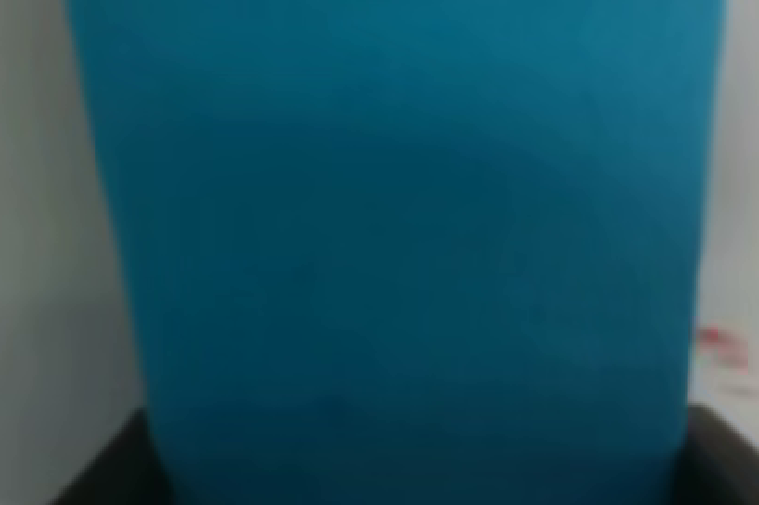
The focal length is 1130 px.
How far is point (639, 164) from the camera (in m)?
0.09
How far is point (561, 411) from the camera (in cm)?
10.0
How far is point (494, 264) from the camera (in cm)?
9.5
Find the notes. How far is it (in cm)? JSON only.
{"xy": [720, 344], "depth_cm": 11.5}
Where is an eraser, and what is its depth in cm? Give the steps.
Location: (398, 229)
Opposite edges: (115, 230), (702, 230)
Span in the image = 702 − 115 = 587 px
Real span ≈ 4.9 cm
Depth = focal length × real span / span in the image = 1130 × 4.9 / 587 = 9.4 cm
